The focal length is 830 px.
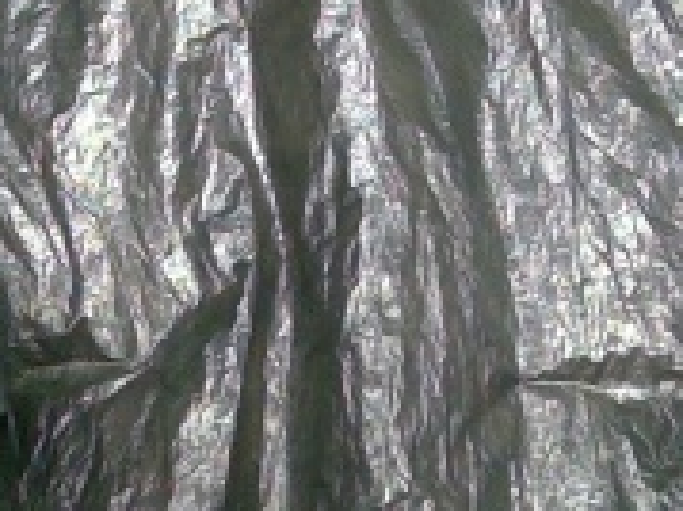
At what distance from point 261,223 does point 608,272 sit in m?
0.042

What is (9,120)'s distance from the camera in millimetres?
99

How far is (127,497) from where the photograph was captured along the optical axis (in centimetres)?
8.9

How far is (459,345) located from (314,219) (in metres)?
0.022

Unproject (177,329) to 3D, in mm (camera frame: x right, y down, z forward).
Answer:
(-19, 8, 94)

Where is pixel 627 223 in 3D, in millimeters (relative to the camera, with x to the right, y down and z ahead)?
(35, -4, 102)

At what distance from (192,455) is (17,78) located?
0.052 m

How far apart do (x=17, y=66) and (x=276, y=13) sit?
0.036 metres

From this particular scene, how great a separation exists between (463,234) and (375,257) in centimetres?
1.1

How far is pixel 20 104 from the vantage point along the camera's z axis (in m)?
0.100

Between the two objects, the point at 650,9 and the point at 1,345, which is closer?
the point at 1,345

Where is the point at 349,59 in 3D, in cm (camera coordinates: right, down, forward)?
(0.1, -2.6, 11.0)

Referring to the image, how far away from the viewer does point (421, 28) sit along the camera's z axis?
11.6cm

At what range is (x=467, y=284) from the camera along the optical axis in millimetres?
99

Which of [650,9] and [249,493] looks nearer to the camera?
[249,493]

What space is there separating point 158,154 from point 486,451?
0.051 metres

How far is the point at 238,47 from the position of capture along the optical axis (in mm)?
110

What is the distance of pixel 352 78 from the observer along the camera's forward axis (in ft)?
0.355

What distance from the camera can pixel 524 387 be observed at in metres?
0.096

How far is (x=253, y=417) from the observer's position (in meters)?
0.093
